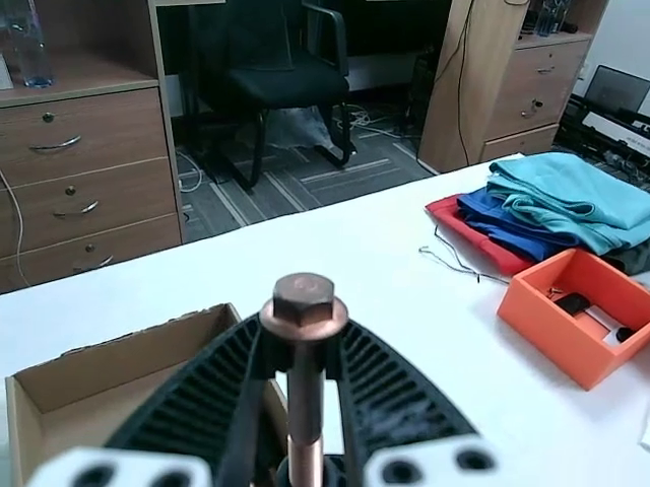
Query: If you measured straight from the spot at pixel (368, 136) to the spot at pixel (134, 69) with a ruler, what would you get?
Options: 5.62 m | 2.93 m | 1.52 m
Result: 1.52 m
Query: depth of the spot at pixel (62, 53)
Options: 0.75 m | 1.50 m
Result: 1.50 m
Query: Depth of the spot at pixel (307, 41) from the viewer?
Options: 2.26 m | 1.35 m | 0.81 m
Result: 2.26 m
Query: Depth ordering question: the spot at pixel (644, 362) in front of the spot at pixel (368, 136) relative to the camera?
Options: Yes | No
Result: Yes
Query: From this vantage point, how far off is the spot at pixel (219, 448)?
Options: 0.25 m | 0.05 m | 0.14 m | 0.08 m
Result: 0.08 m
